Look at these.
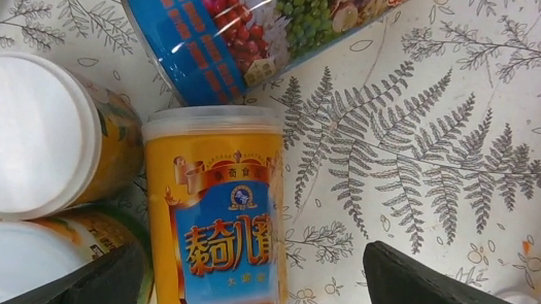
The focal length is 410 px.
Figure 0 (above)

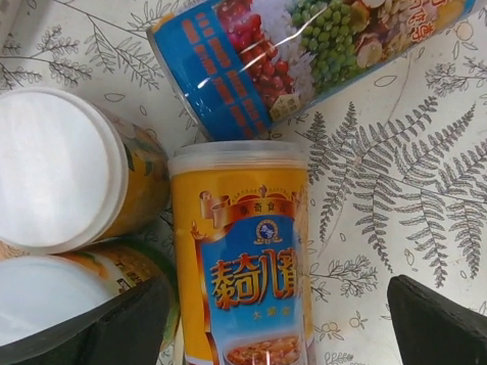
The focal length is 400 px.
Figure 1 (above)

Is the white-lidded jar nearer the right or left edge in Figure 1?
Left

